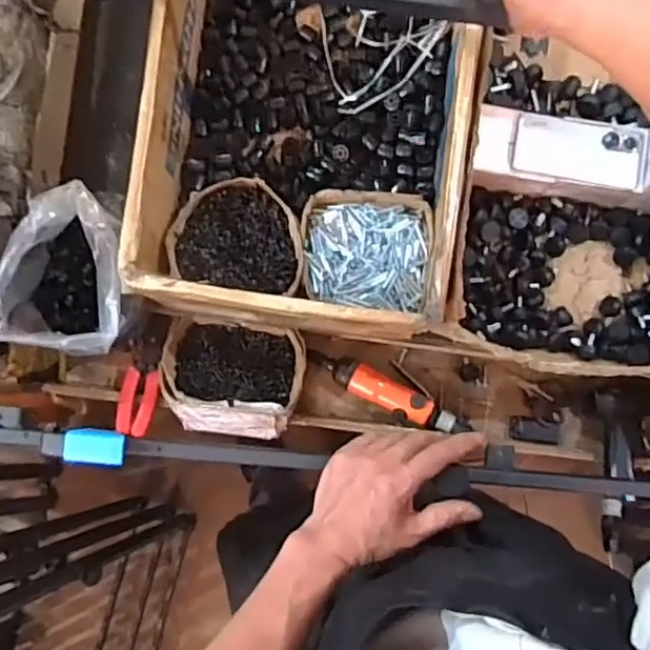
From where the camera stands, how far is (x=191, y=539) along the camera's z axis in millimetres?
1485

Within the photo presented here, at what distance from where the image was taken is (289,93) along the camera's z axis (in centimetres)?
87.4

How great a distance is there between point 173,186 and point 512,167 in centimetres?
42.2

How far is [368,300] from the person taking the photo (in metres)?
0.780

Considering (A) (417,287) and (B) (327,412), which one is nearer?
(A) (417,287)

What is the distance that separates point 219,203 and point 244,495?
87.8cm

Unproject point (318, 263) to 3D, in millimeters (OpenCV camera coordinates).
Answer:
(-8, -74, 793)

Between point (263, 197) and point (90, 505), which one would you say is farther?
point (90, 505)

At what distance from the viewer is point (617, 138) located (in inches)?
31.31

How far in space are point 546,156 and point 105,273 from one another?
21.76 inches

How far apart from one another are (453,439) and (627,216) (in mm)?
478

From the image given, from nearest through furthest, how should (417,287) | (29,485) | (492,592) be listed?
(492,592) → (417,287) → (29,485)

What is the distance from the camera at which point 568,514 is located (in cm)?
83.9

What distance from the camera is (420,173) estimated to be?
838 millimetres

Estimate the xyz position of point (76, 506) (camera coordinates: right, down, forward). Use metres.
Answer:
(-0.571, 0.418, 1.493)

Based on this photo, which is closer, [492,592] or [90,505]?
[492,592]

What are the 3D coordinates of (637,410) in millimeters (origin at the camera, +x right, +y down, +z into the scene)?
(433, 118, 864)

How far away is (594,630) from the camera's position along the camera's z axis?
326 millimetres

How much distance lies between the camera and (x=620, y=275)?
853 millimetres

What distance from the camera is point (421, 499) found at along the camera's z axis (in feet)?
1.909

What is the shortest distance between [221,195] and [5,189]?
0.231 m

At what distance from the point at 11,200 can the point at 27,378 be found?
0.272 m

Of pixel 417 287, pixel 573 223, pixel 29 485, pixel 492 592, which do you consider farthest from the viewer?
pixel 29 485
